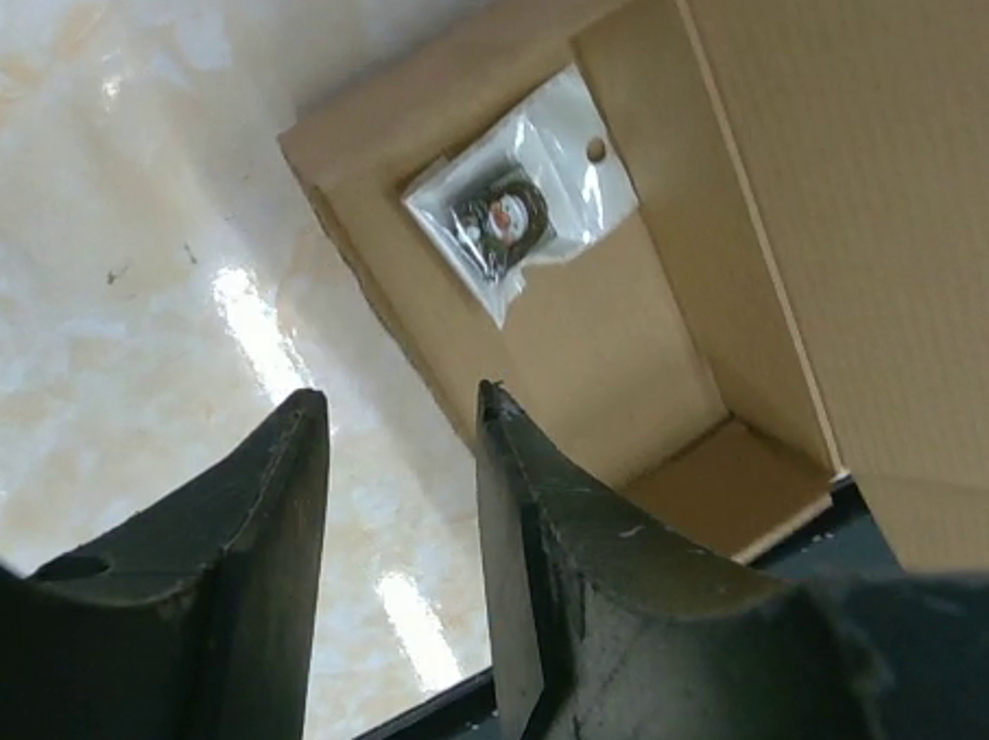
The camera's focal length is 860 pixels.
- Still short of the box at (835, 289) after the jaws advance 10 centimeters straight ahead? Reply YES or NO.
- NO.
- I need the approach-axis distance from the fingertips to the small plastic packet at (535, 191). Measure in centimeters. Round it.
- ~11 centimeters.
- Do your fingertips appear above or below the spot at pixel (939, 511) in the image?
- Above.
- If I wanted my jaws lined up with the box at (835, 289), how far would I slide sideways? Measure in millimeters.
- Right: 114 millimeters.
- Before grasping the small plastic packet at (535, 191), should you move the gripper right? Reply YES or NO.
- YES.
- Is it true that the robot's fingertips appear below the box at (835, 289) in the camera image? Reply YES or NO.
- YES.
